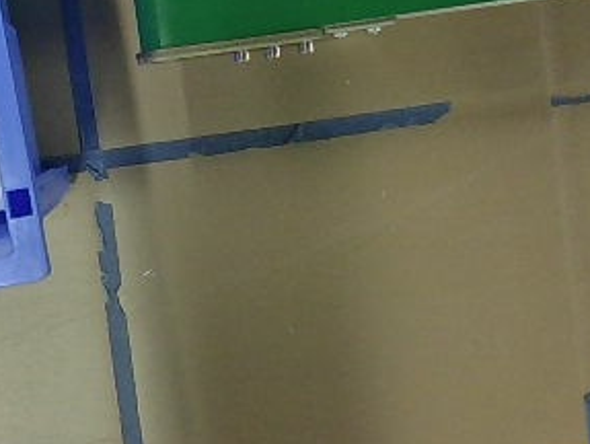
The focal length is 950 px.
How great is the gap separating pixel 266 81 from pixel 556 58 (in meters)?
0.148

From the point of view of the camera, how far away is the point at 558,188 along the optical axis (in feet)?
1.676

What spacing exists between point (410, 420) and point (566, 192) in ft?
0.466

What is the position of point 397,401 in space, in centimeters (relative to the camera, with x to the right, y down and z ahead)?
(5.2, 9.2, 51.3)

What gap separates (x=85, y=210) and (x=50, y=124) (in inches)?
1.89

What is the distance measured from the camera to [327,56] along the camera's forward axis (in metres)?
0.488

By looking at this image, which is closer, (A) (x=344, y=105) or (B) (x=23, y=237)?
(B) (x=23, y=237)

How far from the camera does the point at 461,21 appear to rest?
0.495 meters

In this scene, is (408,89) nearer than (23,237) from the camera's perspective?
No

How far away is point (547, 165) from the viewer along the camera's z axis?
1.670 ft

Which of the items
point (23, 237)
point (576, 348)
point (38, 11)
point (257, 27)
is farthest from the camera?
point (576, 348)

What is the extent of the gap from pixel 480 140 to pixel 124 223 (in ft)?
0.613

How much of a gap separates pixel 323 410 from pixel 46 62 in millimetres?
229

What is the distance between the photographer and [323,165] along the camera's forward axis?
1.620 ft

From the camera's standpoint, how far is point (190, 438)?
0.501m

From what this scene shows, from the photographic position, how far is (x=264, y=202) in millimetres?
492

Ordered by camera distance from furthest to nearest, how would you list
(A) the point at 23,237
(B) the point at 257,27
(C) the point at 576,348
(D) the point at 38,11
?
(C) the point at 576,348, (D) the point at 38,11, (B) the point at 257,27, (A) the point at 23,237

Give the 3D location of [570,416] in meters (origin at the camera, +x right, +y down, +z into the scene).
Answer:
(0.140, 0.099, 0.526)

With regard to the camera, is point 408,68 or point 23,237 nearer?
point 23,237

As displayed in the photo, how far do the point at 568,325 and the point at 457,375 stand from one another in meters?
0.062

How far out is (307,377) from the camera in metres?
0.505

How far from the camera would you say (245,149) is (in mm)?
488

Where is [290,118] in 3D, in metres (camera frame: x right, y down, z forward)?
(-0.002, -0.053, 0.489)
